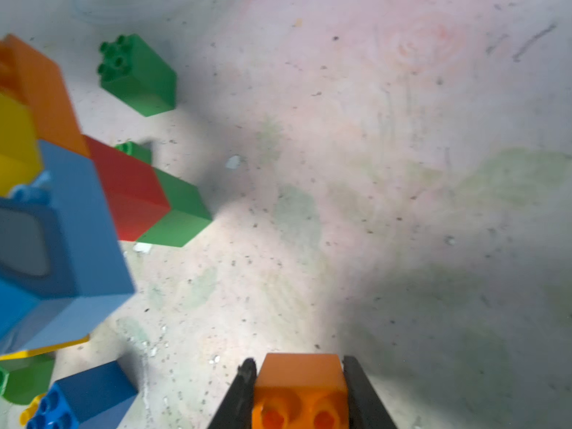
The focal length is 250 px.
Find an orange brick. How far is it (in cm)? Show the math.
Position in the image: (301, 405)
Opposite edges: (254, 395), (347, 395)
Span in the image = 347 - 254 = 93 px
True span ≈ 2.8 cm
Distance = focal length × true span / span in the image = 250 × 2.8 / 93 = 7.5 cm
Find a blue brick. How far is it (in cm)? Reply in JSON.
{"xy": [84, 405], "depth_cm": 15.0}
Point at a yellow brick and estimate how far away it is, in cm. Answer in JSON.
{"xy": [4, 151], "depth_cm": 7.9}
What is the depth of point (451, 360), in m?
0.125
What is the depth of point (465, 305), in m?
0.127
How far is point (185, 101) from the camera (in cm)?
20.7
